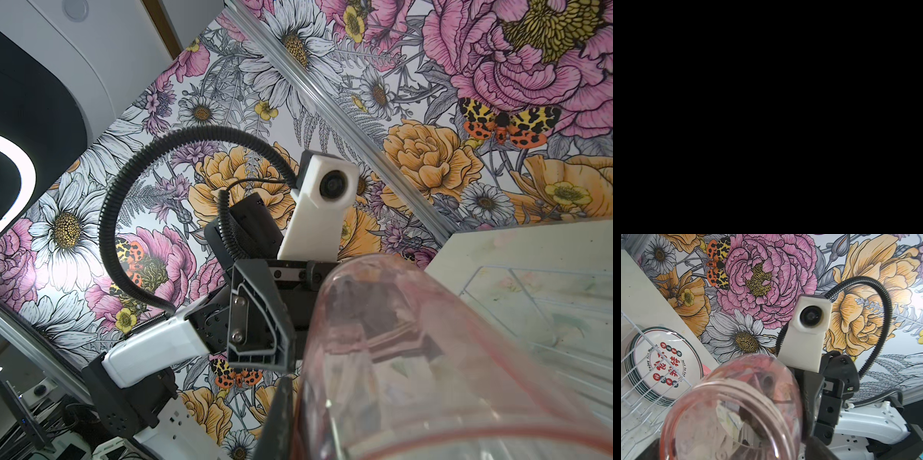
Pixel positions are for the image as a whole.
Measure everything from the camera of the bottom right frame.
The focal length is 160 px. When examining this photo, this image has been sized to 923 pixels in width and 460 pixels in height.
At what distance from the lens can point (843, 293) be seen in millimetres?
615

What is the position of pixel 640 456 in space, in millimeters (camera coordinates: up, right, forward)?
(-48, -60, 64)

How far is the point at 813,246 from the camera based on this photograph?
55.8cm

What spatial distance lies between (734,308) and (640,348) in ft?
1.209

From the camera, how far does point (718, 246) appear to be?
0.547m

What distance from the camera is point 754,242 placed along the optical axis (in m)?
0.548

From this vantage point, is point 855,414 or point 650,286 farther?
point 650,286

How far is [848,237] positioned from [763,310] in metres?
0.312

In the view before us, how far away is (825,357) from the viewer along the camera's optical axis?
11.08 inches

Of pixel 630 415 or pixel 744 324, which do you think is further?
pixel 744 324

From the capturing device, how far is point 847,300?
62.4cm

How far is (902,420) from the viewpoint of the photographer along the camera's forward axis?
396 mm

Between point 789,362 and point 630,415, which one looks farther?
point 630,415

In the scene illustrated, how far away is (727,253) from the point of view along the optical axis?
557 millimetres

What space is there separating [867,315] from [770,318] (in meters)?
0.321

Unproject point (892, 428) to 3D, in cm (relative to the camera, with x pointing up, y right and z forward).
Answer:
(-14.9, 22.5, 37.1)

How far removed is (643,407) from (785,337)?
13.38 inches

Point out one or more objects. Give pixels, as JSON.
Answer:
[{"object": "pink glass", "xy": [731, 441]}, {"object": "plates", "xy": [665, 367]}]
